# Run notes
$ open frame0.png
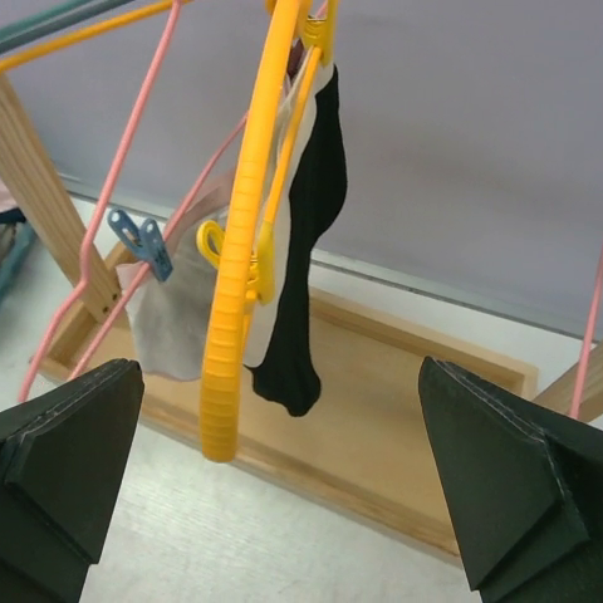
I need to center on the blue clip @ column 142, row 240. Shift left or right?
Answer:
left
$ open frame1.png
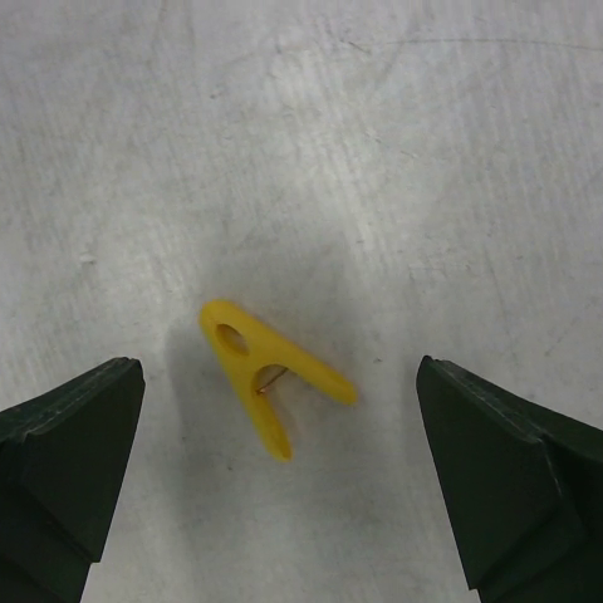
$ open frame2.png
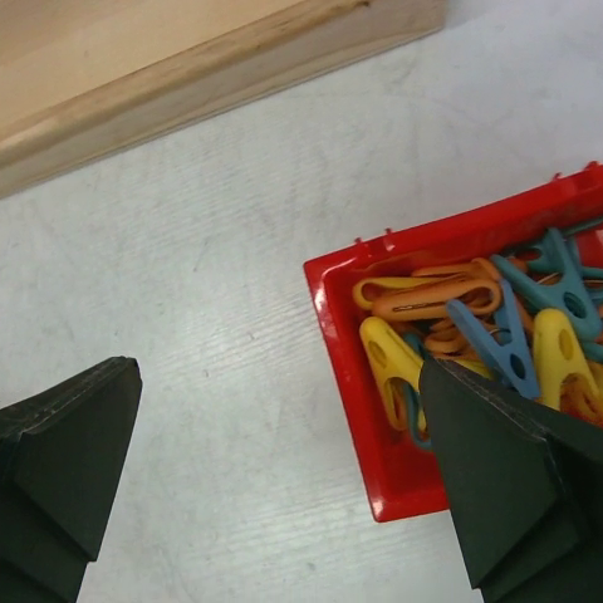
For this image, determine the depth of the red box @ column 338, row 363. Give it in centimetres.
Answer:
~22.0 centimetres
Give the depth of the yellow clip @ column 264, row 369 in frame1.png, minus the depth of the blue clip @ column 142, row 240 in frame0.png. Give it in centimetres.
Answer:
-12.1 centimetres
